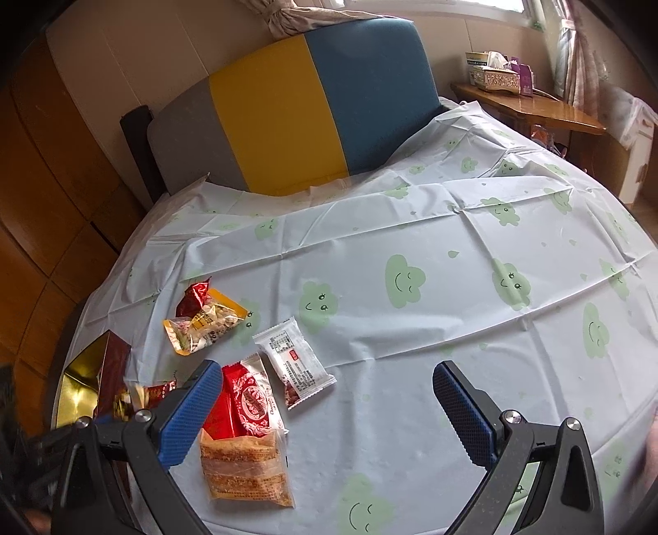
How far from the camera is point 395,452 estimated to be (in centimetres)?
16.6

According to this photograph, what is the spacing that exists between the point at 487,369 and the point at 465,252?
137 mm

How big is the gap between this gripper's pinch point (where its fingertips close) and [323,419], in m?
0.106

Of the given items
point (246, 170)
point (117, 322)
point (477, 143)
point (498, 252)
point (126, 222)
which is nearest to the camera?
point (498, 252)

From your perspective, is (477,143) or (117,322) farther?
(477,143)

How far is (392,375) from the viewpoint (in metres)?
0.208

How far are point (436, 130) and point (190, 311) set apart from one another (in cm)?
76.7

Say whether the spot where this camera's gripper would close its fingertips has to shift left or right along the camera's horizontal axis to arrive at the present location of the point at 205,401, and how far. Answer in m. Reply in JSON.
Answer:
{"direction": "left", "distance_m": 0.053}

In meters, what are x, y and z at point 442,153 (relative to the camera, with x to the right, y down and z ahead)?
(0.311, -0.359, 0.559)

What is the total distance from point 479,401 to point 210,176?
102.2 centimetres

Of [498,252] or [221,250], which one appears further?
[221,250]

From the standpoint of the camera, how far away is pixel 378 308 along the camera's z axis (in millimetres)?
253

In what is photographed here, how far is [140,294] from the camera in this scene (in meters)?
0.415

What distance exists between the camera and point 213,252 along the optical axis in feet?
1.319

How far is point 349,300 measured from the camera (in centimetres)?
26.8

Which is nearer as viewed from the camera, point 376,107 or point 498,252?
point 498,252

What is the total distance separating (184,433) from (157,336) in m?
0.335

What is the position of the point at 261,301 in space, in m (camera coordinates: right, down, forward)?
(-0.080, 0.016, 0.304)

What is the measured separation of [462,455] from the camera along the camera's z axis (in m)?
0.145

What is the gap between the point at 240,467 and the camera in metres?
0.157

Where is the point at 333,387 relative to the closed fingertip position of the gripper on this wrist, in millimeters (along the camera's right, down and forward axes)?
(5, 54, 88)

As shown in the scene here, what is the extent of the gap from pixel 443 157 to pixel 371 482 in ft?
2.262

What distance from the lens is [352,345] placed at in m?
0.237

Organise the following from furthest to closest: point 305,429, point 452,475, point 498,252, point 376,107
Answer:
point 376,107 > point 498,252 > point 305,429 > point 452,475

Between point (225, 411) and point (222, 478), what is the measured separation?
0.235ft

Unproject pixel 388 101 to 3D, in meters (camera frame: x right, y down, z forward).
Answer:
(0.197, -0.593, 0.627)

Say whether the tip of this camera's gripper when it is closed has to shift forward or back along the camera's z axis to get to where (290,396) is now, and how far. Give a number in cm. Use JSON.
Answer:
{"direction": "forward", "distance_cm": 8.4}
